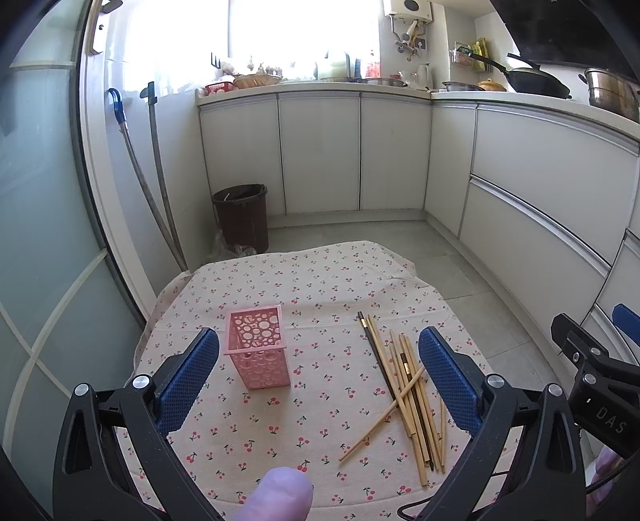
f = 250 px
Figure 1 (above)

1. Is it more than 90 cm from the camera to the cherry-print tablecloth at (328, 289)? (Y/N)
N
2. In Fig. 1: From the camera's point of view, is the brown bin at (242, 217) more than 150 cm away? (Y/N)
N
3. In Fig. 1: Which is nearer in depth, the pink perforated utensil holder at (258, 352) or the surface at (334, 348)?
The pink perforated utensil holder at (258, 352)
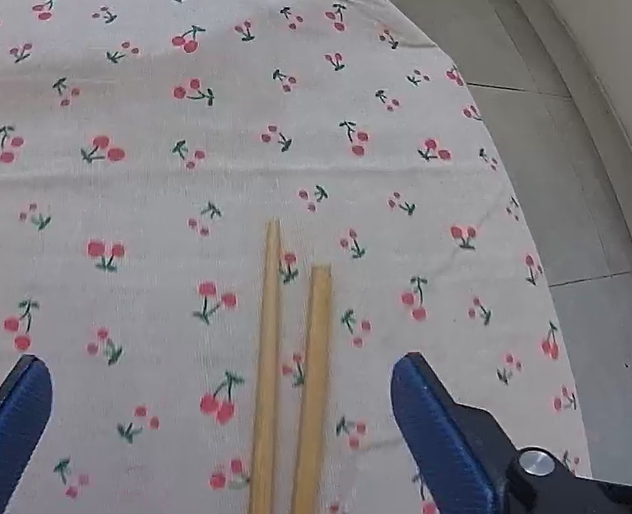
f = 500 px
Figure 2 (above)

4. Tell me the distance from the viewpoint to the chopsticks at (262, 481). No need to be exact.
16 cm
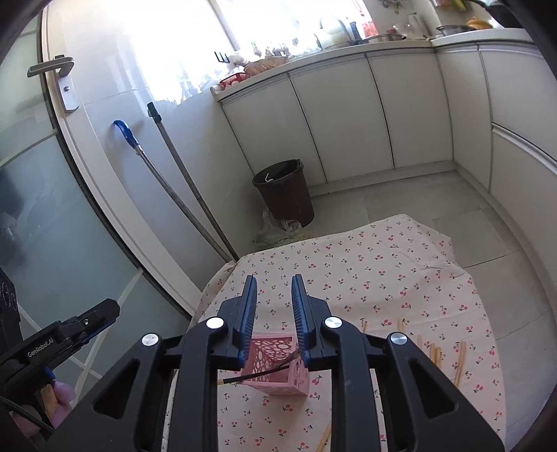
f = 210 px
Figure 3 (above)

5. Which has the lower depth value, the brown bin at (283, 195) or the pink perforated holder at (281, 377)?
The pink perforated holder
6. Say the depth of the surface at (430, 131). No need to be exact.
82 cm
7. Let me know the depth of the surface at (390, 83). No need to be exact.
74 cm
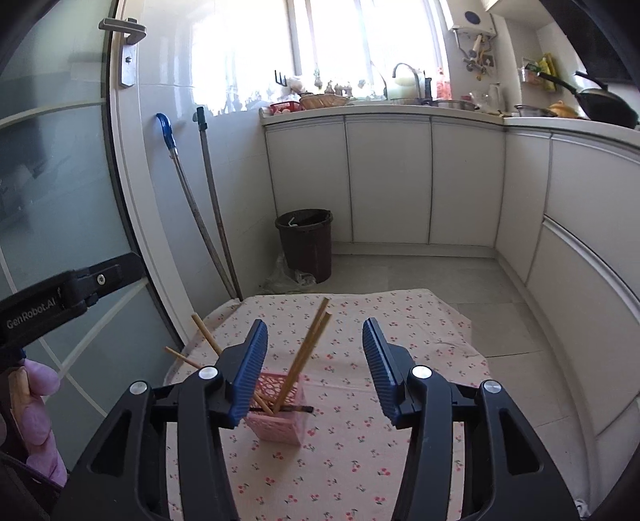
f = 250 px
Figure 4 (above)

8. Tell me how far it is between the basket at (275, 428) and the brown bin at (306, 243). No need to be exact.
81 cm
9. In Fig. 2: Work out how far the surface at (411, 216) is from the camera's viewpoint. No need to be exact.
22 cm
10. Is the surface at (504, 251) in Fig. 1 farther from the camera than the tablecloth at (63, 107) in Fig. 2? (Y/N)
Y
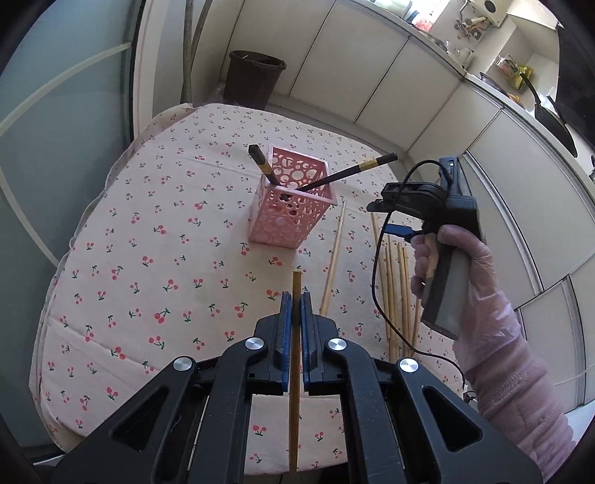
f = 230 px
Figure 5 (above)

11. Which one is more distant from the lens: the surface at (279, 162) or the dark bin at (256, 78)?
The dark bin at (256, 78)
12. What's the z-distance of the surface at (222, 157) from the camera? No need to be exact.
35 cm
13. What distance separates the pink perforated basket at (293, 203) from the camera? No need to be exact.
23 cm
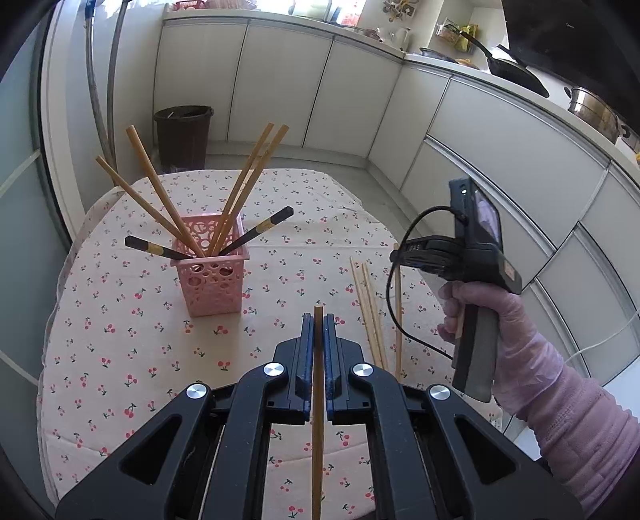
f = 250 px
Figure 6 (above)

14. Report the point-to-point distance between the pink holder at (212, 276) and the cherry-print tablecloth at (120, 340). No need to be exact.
15 cm
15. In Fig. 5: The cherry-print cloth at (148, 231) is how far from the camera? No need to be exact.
24 cm
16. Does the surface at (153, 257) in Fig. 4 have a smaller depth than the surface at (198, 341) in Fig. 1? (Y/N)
N
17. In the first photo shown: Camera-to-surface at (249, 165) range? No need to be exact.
114 cm
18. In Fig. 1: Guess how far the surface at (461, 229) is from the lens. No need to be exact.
101 cm
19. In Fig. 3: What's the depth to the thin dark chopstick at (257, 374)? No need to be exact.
24 cm
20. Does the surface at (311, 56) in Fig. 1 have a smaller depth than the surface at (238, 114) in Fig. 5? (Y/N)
N
